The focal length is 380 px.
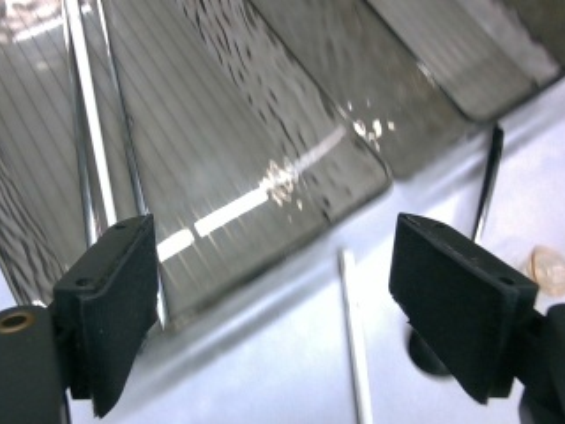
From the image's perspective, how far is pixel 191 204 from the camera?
227 mm

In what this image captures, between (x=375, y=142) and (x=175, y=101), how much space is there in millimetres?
133

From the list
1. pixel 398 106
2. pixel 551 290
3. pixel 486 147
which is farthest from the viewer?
pixel 486 147

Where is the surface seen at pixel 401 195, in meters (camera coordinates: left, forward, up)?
(-0.076, 0.257, 0.011)

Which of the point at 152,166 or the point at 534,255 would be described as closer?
the point at 152,166

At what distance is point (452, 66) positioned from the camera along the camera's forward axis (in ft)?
0.980

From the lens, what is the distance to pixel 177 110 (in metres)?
0.245

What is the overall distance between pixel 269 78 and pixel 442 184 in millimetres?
136

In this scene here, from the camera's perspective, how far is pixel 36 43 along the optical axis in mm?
242

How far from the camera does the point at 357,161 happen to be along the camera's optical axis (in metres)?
0.186

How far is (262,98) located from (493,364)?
19.5 centimetres

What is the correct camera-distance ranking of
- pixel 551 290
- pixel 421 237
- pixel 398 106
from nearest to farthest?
1. pixel 421 237
2. pixel 398 106
3. pixel 551 290

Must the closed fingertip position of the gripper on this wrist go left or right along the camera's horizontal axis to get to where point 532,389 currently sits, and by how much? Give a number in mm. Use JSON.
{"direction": "right", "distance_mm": 41}

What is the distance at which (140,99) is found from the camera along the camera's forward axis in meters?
0.243

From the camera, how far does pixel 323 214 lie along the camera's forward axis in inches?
9.43

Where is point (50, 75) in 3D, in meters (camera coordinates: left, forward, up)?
(0.153, 0.237, 0.091)

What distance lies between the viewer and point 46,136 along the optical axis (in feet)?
0.731

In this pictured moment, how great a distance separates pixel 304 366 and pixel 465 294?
152 mm

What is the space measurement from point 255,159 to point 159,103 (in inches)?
2.91

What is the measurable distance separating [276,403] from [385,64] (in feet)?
0.623

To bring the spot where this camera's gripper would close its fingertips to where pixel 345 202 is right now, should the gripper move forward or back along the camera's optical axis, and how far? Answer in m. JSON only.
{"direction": "forward", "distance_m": 0.102}

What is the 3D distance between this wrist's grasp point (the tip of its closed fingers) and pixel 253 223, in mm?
118

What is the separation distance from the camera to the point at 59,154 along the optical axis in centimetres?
22.1

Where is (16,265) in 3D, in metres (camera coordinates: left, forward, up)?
(0.102, 0.136, -0.021)

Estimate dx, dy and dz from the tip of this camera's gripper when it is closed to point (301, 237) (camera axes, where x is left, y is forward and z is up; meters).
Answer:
(-0.011, 0.119, -0.009)

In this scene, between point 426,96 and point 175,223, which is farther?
point 175,223

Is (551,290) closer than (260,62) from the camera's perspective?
No
